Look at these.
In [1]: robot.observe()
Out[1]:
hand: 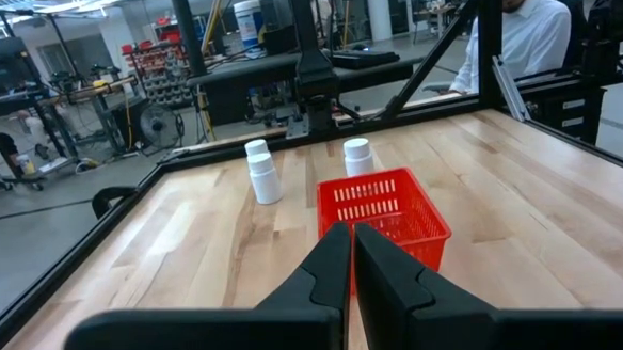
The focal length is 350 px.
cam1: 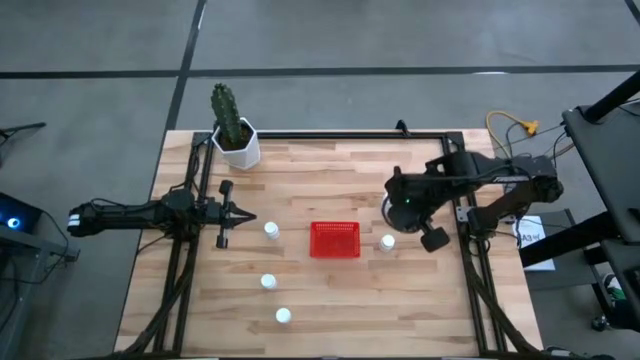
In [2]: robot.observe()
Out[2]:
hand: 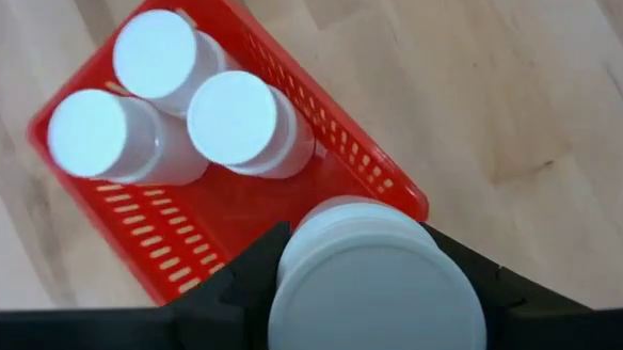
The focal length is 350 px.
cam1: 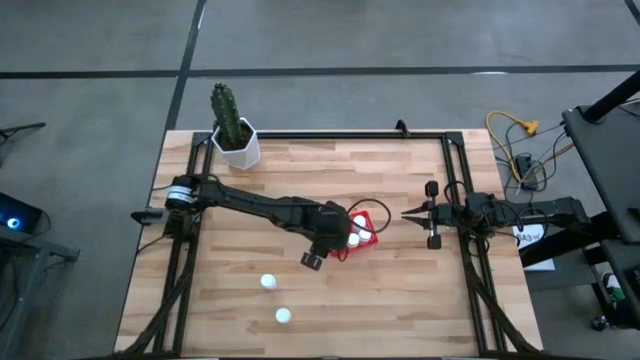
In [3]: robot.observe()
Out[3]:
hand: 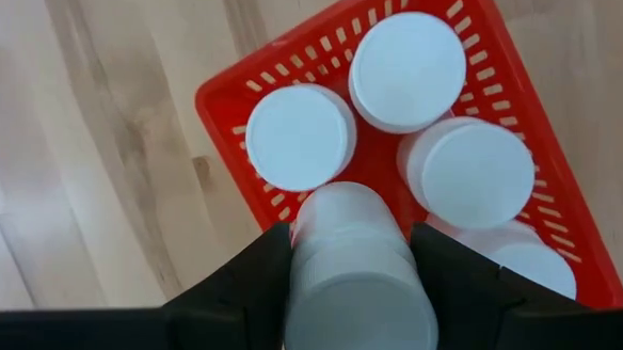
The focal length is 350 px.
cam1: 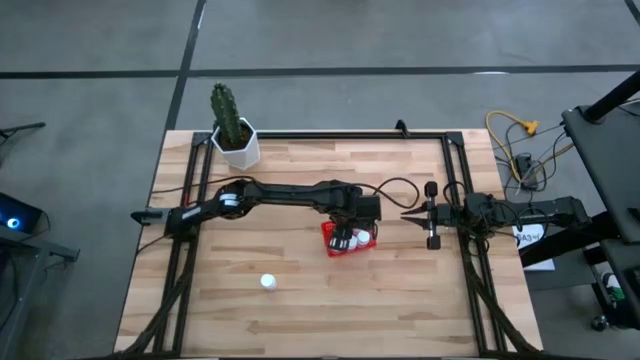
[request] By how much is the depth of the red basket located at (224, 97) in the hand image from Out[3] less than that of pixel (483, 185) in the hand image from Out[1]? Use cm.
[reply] 30.9
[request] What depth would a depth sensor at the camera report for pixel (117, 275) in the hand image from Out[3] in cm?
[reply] 22.2
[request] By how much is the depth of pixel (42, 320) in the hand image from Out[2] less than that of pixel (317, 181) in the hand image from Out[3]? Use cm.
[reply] 7.8
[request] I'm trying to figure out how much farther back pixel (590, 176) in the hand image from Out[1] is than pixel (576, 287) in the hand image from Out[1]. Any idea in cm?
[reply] 13.8
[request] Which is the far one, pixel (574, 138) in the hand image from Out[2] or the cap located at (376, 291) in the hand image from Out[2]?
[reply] pixel (574, 138) in the hand image from Out[2]
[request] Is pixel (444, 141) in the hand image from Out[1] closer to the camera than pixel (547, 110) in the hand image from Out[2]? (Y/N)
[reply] N.
